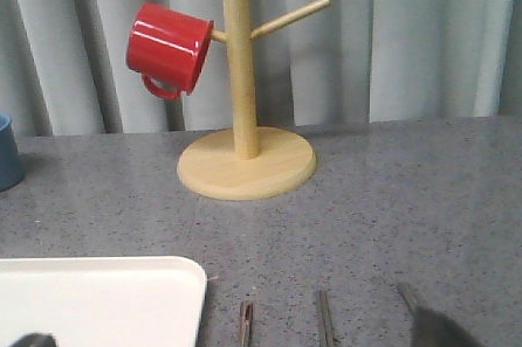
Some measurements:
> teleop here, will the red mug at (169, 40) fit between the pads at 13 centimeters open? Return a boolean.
true
